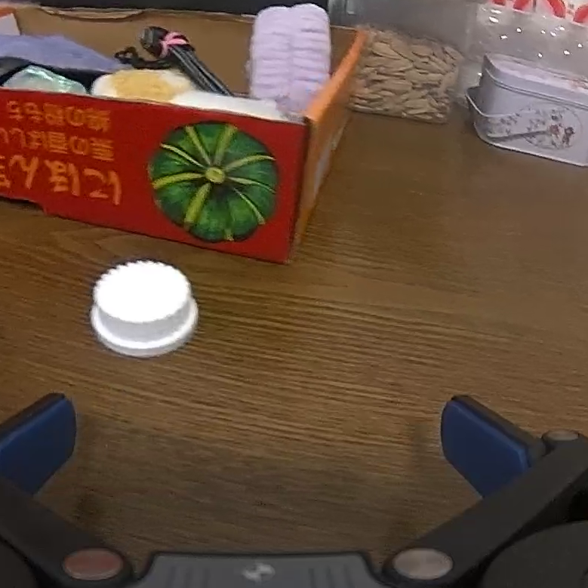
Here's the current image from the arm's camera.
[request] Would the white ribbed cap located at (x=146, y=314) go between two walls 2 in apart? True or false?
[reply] true
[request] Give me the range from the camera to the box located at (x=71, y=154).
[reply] roughly 9.8 in
